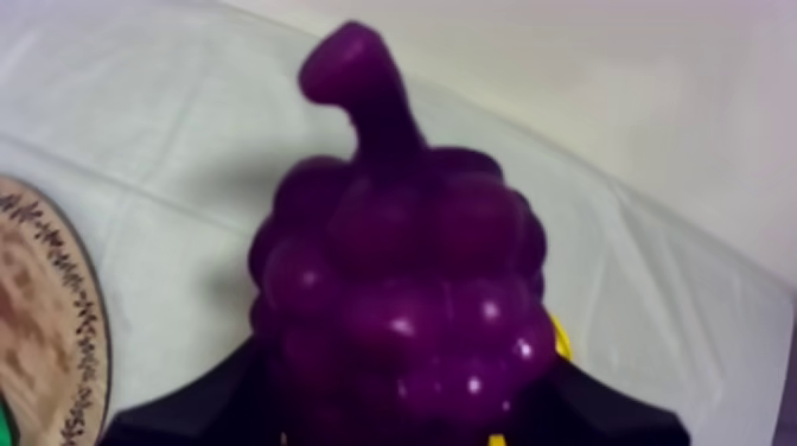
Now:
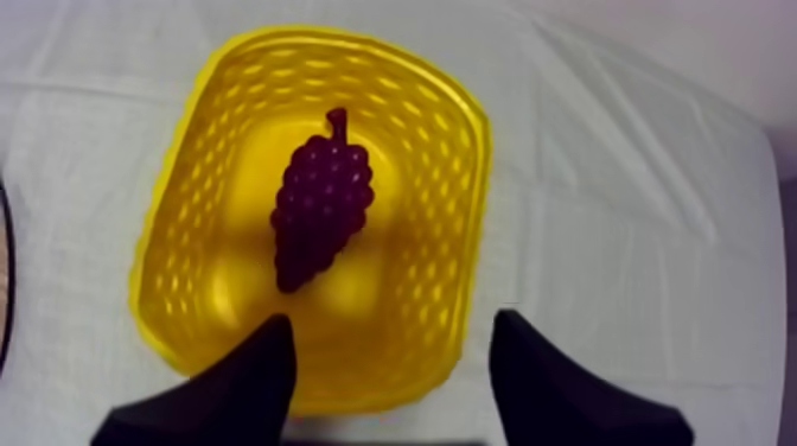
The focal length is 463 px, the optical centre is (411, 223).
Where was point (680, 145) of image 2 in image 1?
[713, 321]
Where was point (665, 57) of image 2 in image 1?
[724, 235]
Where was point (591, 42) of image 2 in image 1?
[664, 220]
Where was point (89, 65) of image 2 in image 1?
[192, 185]
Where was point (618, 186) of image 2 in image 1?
[650, 363]
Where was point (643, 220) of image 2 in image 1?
[662, 391]
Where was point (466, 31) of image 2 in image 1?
[560, 208]
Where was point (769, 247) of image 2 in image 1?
[763, 407]
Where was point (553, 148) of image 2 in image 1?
[606, 330]
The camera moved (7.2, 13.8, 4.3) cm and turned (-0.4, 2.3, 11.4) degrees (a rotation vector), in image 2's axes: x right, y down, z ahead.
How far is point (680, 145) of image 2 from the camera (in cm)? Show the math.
Match in image 1: (713, 321)
Lens distortion: too large to triangulate
Depth ≈ 47.1 cm
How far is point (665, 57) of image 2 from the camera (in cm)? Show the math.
Match in image 1: (724, 235)
Lens distortion: too large to triangulate
Depth ≈ 47.9 cm
